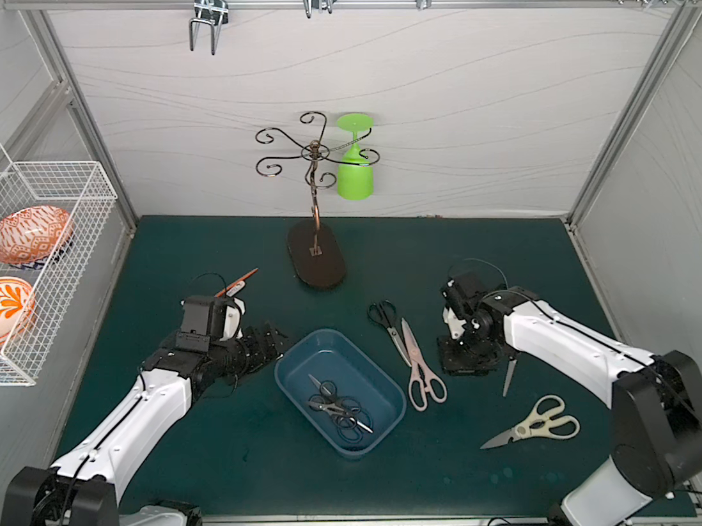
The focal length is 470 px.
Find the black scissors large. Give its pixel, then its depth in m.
(382, 310), 1.048 m
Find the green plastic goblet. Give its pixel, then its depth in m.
(354, 172), 1.007 m
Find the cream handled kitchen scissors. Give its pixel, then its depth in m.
(500, 440), 0.867 m
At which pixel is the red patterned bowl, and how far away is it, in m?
(26, 238), 0.739 m
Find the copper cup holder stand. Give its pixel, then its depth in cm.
(316, 251), 114.7 cm
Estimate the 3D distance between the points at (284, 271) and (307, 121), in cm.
35.6
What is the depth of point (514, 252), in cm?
117.6
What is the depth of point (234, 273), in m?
1.118
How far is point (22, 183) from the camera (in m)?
0.790
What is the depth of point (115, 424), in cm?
49.9
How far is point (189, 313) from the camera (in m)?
0.673
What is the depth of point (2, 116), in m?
0.785
